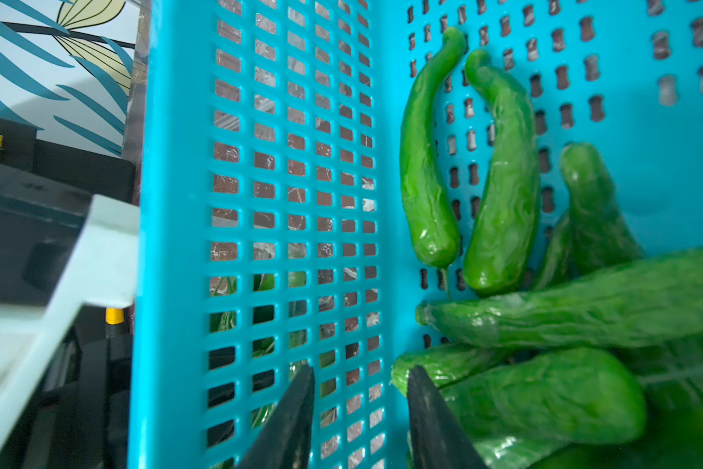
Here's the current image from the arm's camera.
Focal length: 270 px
lateral move to align with the teal basket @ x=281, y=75 ... Left by 35 mm
the teal basket above/below tool axis (wrist cam) ... Up by 90 mm
forward reach from fingertips to the teal basket ... 70 mm
